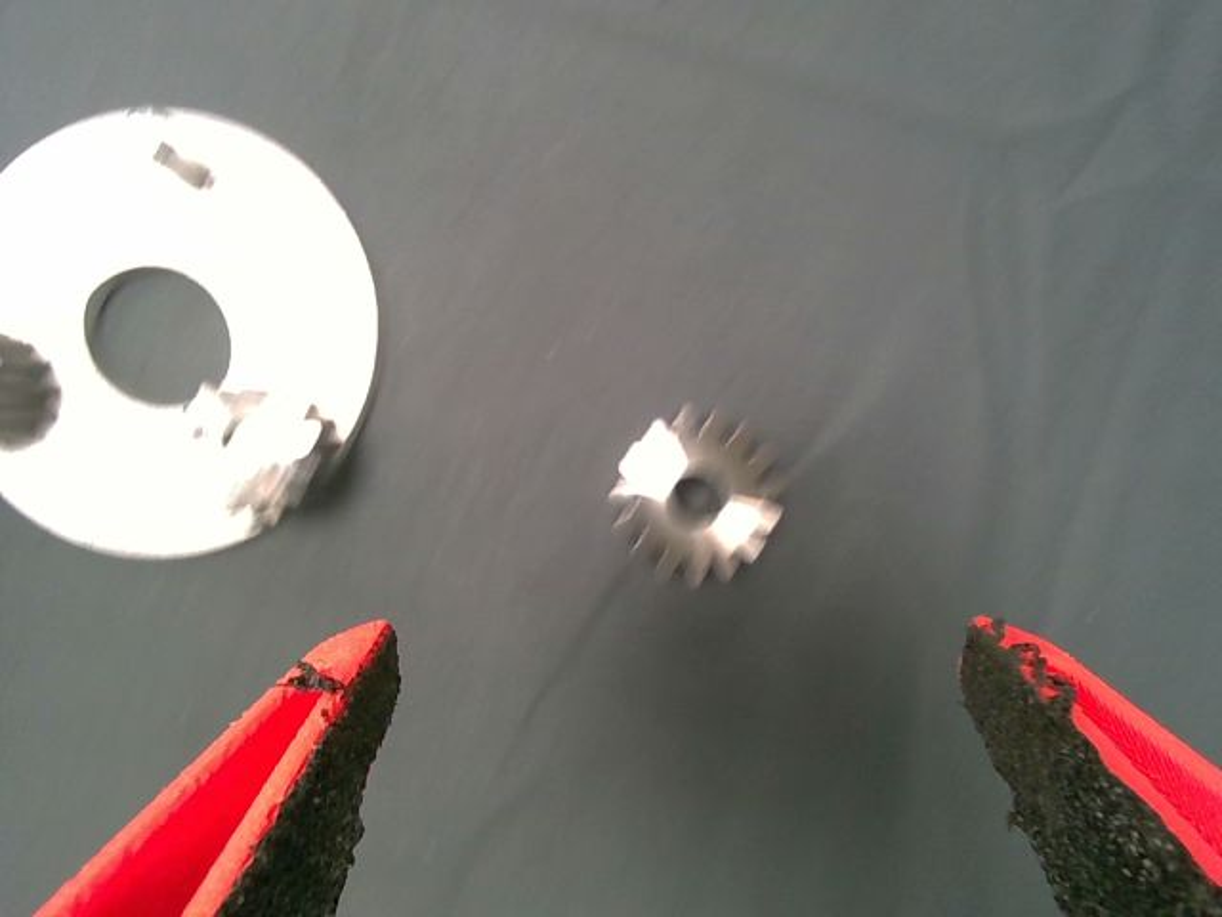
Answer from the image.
Prompt: With the gripper opened to 0.9 inches, will the smaller gear at [697, 488] fit between the fingers? Reply YES or NO.
Response: NO

Prompt: Can you tell how far the smaller gear at [697, 488] is from the camera, in inches? Just the number.
Response: 9.1

